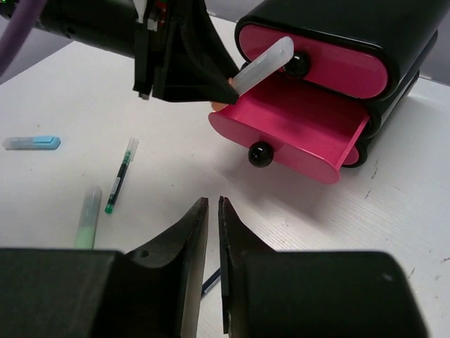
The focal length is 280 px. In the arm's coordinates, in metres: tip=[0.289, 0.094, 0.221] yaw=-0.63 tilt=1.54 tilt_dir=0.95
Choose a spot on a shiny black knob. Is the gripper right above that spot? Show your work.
Shiny black knob: pixel (260, 151)
Going straight down, the gripper lands at: (245, 297)
Error right in the image: about 0.029 m
Error up in the image: about 0.133 m
Image right, in the arm's axes = (cos(yaw), sin(yaw)) = (cos(-0.63), sin(-0.63)) = (0.808, -0.589)
Image up, in the arm's axes = (-sin(yaw), cos(yaw)) = (0.589, 0.808)
Move = error right * image right + error up * image up = 0.029 * (0.808, -0.589) + 0.133 * (0.589, 0.808) = (0.102, 0.090) m
Target = tip + move = (0.289, 0.094) + (0.102, 0.090) = (0.391, 0.184) m
Distance to move = sqrt(0.102^2 + 0.090^2) = 0.136 m
Lined up (within 0.02 m)? 0.136 >= 0.02, so no
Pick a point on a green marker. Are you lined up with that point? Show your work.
Green marker: pixel (85, 239)
Going straight down, the gripper lands at: (245, 297)
Error right in the image: about -0.216 m
Error up in the image: about 0.076 m
Image right, in the arm's axes = (cos(yaw), sin(yaw)) = (cos(-0.63), sin(-0.63)) = (0.808, -0.589)
Image up, in the arm's axes = (-sin(yaw), cos(yaw)) = (0.589, 0.808)
Move = error right * image right + error up * image up = -0.216 * (0.808, -0.589) + 0.076 * (0.589, 0.808) = (-0.130, 0.189) m
Target = tip + move = (0.289, 0.094) + (-0.130, 0.189) = (0.159, 0.283) m
Distance to move = sqrt((-0.130)^2 + 0.189^2) = 0.229 m
Lined up (within 0.02 m)? 0.229 >= 0.02, so no
